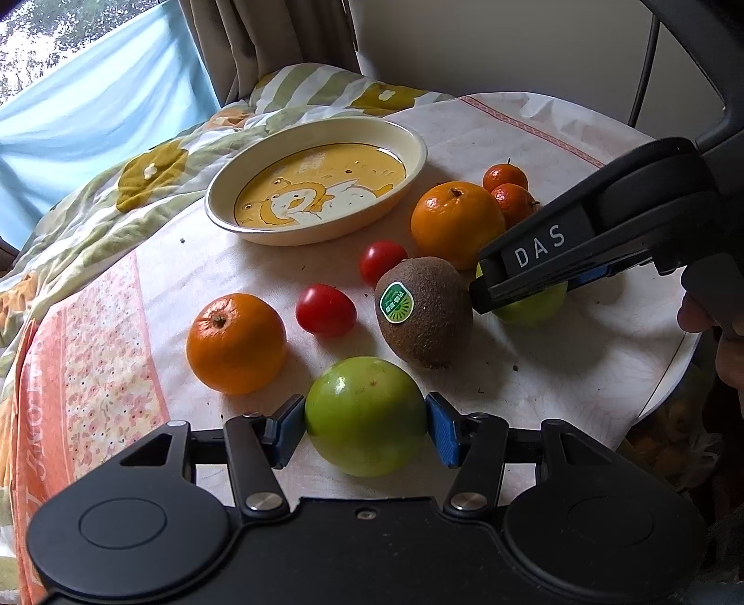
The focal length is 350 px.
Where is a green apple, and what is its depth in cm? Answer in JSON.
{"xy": [365, 414], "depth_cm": 12.0}
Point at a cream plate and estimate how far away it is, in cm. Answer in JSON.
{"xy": [316, 179], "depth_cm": 30.7}
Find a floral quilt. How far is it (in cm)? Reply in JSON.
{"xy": [116, 196], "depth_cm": 76.2}
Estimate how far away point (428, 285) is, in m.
0.170
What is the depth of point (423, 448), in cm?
16.2
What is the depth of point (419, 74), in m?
1.011
